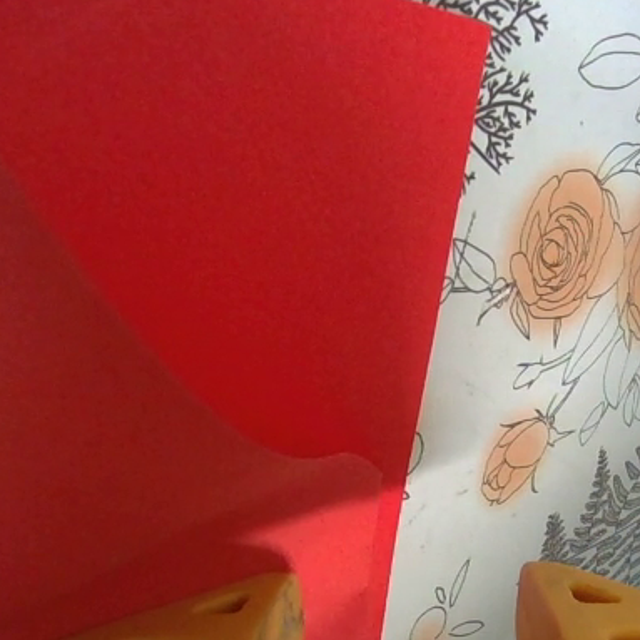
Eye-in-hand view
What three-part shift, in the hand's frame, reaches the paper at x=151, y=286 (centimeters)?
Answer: 2.6 centimeters left / 5.0 centimeters up / 0.8 centimeters back
